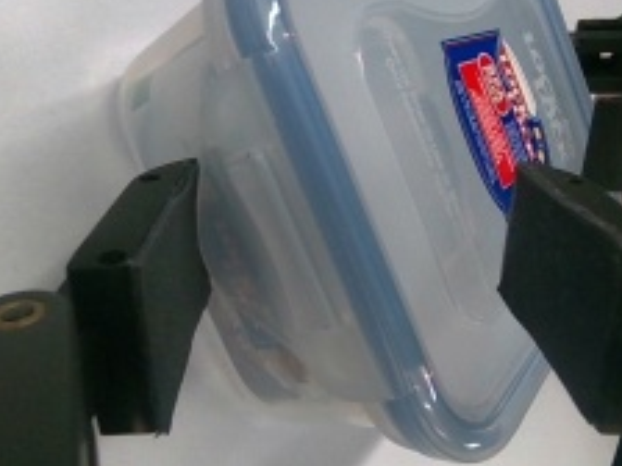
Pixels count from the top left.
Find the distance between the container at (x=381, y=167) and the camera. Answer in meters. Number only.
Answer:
0.091
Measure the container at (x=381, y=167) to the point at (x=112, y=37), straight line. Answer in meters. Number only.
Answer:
0.067
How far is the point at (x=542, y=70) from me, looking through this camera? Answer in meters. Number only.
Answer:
0.145
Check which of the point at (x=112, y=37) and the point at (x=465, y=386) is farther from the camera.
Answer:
point at (x=112, y=37)
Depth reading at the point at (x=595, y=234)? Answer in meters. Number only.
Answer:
0.074
